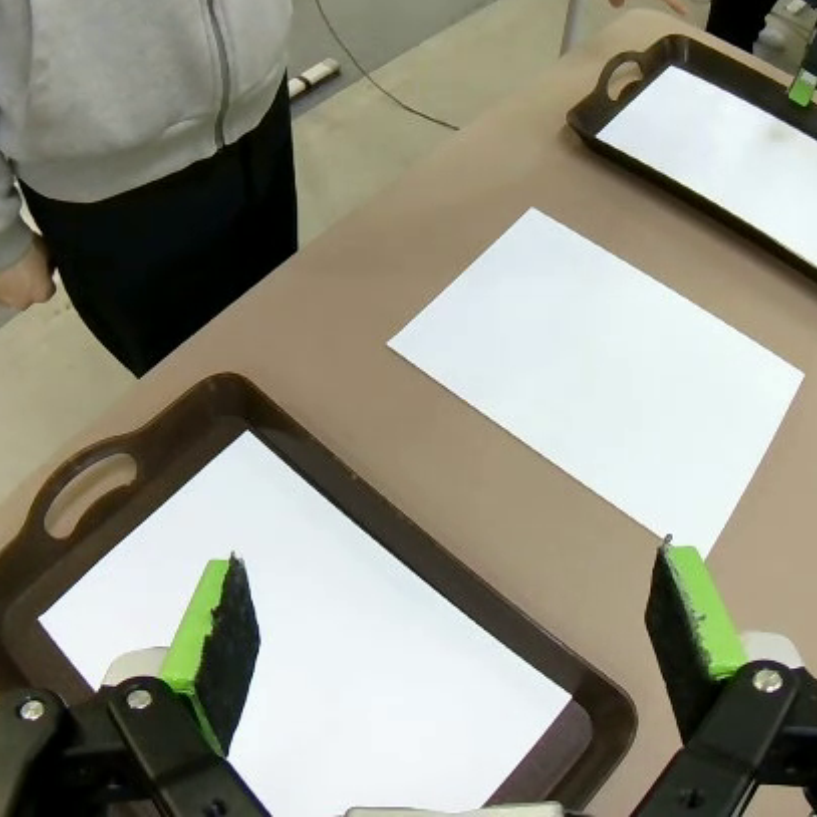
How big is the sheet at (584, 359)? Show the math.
True size ≈ 29.4 cm
Edges: (458, 277), (753, 468)
Size in pixels = √((753 − 458)² + (468 − 277)²) = 351 px
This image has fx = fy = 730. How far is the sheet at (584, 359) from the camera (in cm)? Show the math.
Depth = focal length × true size ÷ size in pixels = 730 × 29.4 ÷ 351 = 61.1 cm
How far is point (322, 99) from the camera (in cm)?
216.8
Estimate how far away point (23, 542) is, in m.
0.445
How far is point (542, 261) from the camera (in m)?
0.640
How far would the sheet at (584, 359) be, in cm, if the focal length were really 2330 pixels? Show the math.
Depth = focal length × true size ÷ size in pixels = 2330 × 29.4 ÷ 351 = 195.2 cm
